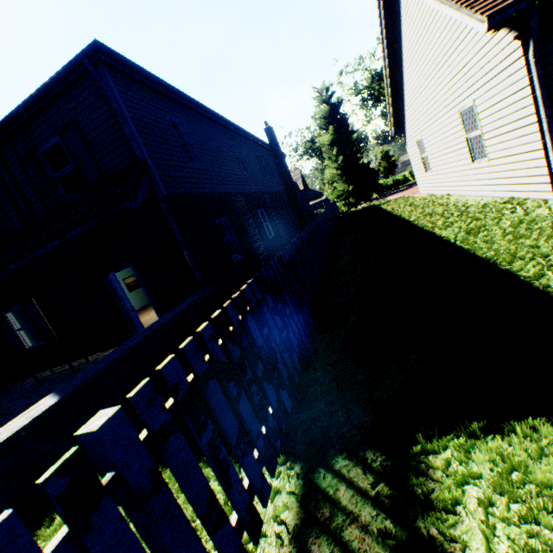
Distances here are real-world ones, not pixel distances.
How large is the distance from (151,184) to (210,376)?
6719mm

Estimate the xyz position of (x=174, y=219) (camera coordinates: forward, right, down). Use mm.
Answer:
(7352, -2699, -1528)

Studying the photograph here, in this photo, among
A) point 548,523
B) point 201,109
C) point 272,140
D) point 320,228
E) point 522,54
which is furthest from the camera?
point 272,140

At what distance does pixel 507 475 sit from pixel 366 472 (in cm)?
81

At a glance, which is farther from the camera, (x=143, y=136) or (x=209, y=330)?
(x=143, y=136)

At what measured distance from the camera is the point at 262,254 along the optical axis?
12.5m

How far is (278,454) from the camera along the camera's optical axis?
238cm

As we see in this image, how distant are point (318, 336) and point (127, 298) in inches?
237

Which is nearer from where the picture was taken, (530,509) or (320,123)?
(530,509)

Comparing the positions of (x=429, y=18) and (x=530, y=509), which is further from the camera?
(x=429, y=18)

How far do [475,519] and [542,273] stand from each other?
2.89 metres

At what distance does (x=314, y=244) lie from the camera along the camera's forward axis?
7.28 meters

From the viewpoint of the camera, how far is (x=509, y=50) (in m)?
5.14

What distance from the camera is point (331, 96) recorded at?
30672 mm

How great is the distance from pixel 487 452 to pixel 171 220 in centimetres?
733

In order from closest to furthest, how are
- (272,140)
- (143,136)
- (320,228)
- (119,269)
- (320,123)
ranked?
(143,136) → (119,269) → (320,228) → (272,140) → (320,123)

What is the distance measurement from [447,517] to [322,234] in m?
8.51

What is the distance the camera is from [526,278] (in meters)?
3.25

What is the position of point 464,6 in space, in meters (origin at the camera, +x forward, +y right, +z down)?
(5.15, 3.50, -5.03)

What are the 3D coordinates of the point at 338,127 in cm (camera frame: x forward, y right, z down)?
(3023, 676, -1630)

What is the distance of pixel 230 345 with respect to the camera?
6.70ft

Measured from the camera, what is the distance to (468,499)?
155cm

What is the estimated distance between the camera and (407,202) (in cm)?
1194
